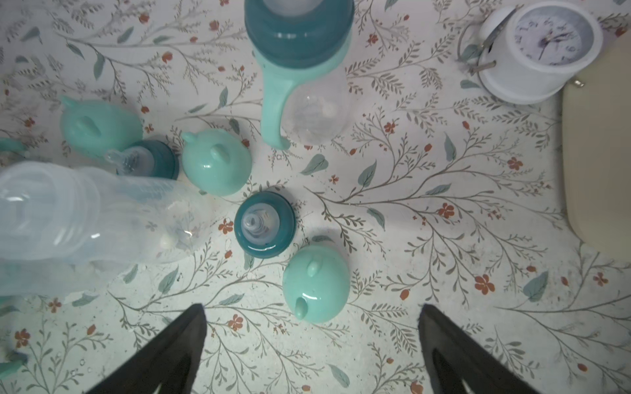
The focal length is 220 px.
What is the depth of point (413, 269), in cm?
23.3
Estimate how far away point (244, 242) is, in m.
0.23
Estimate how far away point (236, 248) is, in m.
0.25
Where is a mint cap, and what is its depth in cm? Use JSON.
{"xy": [316, 282], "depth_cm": 18.6}
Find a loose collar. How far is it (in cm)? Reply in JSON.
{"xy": [265, 223], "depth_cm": 22.5}
